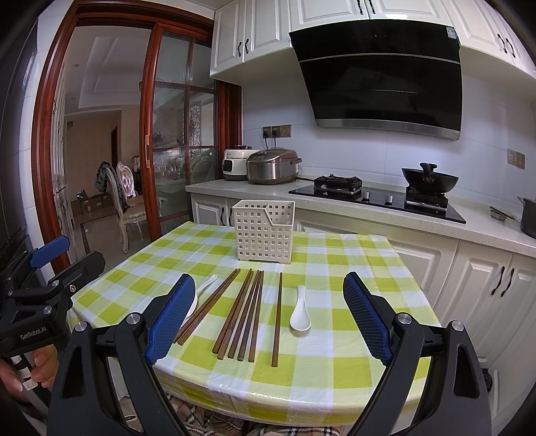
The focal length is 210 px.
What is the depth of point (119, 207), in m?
1.922
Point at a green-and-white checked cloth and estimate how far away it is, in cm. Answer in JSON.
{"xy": [326, 285], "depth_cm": 43.2}
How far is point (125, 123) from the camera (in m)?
3.571
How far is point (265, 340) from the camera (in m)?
0.293
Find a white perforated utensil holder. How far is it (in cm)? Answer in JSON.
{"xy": [264, 230], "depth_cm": 50.4}
